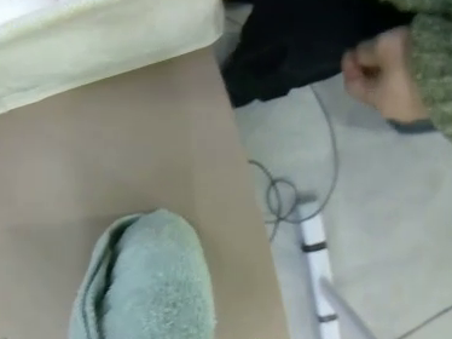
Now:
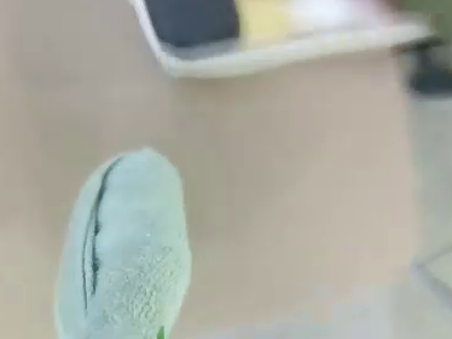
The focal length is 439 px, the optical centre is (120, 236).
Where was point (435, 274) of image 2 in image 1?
out of view
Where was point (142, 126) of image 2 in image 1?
out of view
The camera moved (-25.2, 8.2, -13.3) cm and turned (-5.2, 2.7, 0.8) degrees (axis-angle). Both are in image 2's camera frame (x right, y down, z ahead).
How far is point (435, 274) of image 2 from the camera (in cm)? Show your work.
In image 1: out of view, so can't triangulate
Depth by eye: about 141.7 cm
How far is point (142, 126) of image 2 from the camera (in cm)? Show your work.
In image 1: out of view, so can't triangulate
Depth by eye: about 45.5 cm
